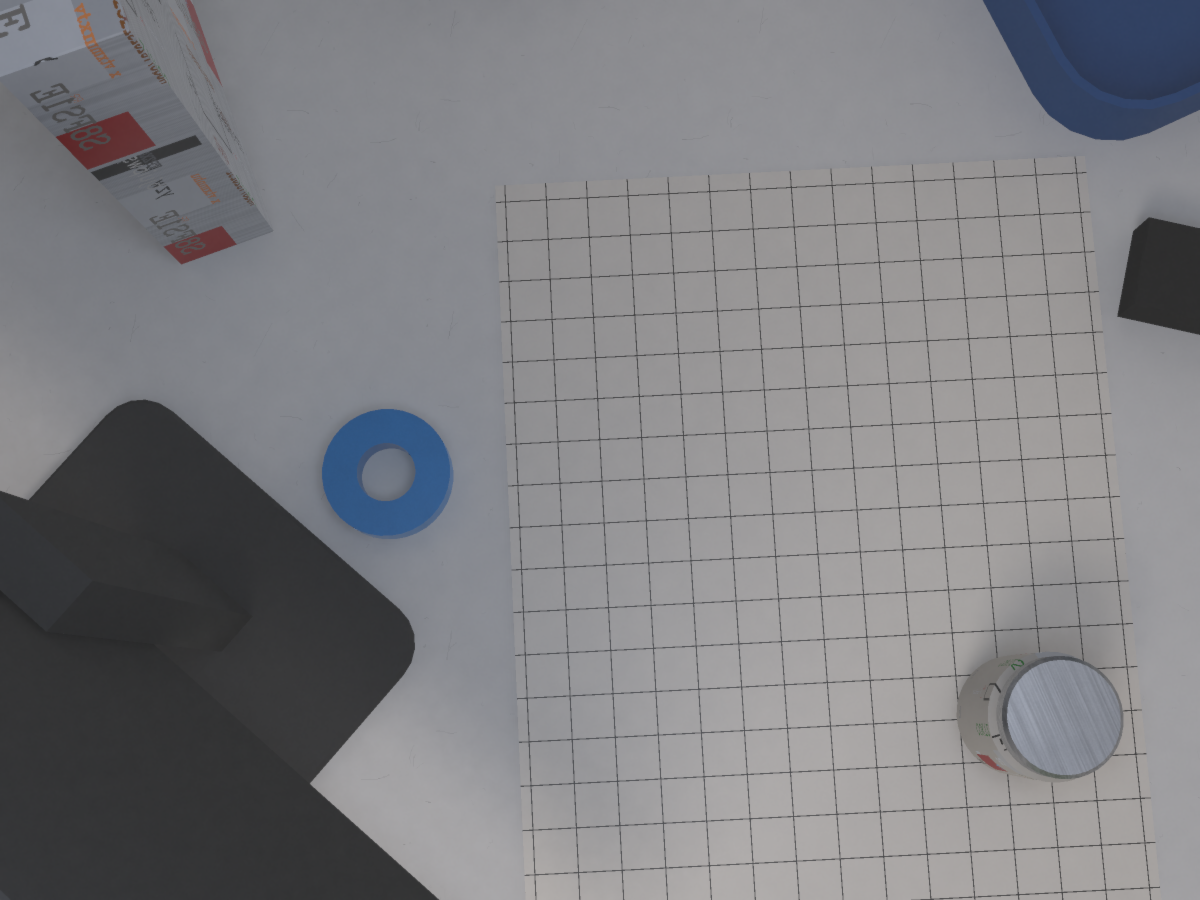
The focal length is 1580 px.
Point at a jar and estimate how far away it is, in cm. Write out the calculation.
Pixel: (1040, 716)
Opposite edges: (1040, 652), (1040, 780)
Size in the image = 780 - 652 = 128 px
Physical size ≈ 6.1 cm
Distance = focal length · physical size / size in the image = 1580 · 6.1 / 128 = 75.3 cm
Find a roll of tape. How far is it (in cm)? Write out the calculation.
Pixel: (354, 458)
Opposite edges: (341, 428), (434, 520)
Size in the image = √((434 - 341)² + (520 - 428)²) = 131 px
Physical size ≈ 7.2 cm
Distance = focal length · physical size / size in the image = 1580 · 7.2 / 131 = 86.8 cm
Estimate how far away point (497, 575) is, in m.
0.869
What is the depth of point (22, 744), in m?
0.451
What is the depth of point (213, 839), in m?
0.516
